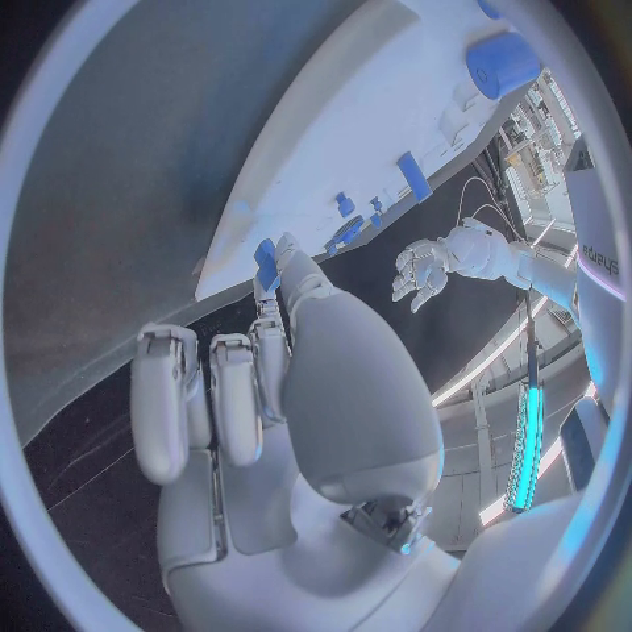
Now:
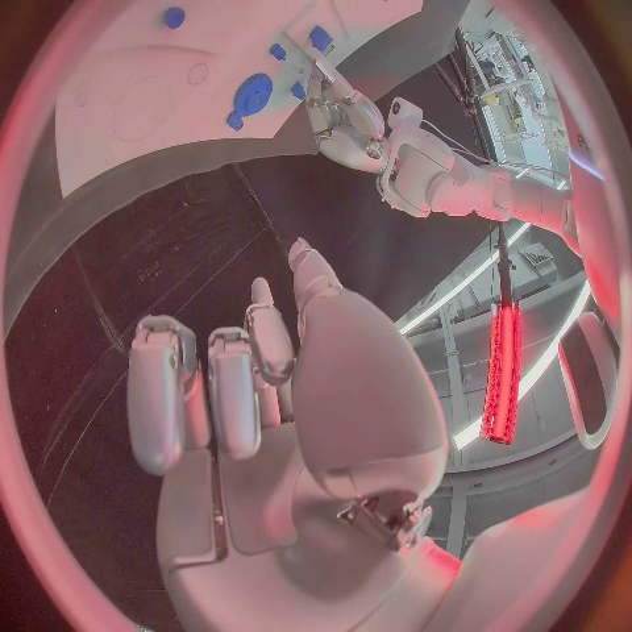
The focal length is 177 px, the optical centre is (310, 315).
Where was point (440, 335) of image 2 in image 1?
[471, 407]
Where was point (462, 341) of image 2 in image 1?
[493, 413]
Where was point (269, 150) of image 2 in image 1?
[338, 250]
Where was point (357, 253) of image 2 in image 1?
[397, 331]
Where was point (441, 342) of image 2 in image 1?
[472, 415]
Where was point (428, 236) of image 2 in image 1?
[463, 314]
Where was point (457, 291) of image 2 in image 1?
[489, 362]
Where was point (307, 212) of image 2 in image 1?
[354, 291]
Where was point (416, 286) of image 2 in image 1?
[450, 362]
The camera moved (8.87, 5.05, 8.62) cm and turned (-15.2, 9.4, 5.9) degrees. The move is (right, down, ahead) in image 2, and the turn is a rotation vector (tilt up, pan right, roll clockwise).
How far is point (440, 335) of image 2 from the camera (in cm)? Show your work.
Same point in image 1: (471, 407)
Lens distortion: too large to triangulate
Depth ≈ 252.7 cm
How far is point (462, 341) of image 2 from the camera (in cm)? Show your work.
Same point in image 1: (493, 413)
Lens distortion: too large to triangulate
Depth ≈ 226.3 cm
